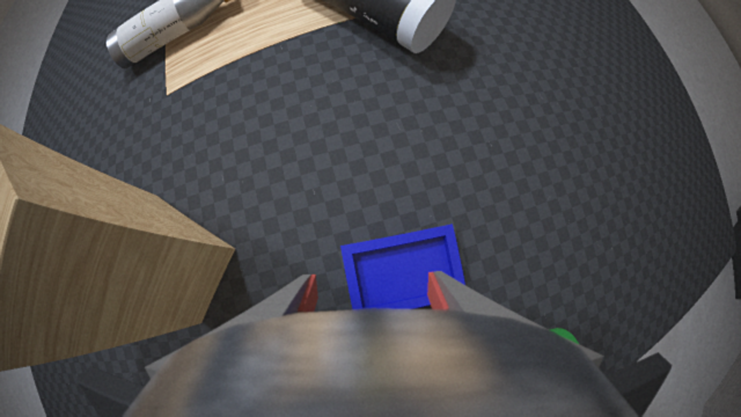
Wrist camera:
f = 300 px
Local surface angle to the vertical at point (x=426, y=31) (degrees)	0
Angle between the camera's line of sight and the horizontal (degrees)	79
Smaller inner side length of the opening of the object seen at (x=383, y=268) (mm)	39
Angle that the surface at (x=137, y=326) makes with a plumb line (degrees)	0
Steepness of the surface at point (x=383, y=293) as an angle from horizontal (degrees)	0
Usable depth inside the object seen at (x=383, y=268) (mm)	8
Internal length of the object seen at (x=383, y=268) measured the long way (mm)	67
